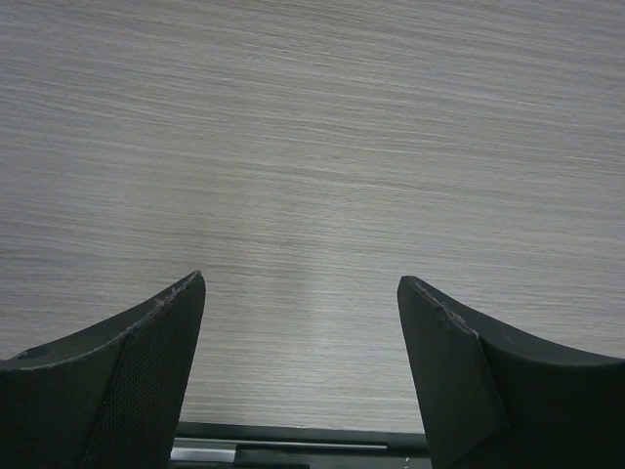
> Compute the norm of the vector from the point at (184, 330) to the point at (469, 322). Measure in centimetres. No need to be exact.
9cm
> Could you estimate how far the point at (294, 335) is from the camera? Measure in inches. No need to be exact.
13in
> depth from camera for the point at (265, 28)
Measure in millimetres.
360mm
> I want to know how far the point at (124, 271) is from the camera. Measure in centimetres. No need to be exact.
33cm
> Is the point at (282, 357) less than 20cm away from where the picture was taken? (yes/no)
No
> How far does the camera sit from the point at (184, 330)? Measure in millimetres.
122mm
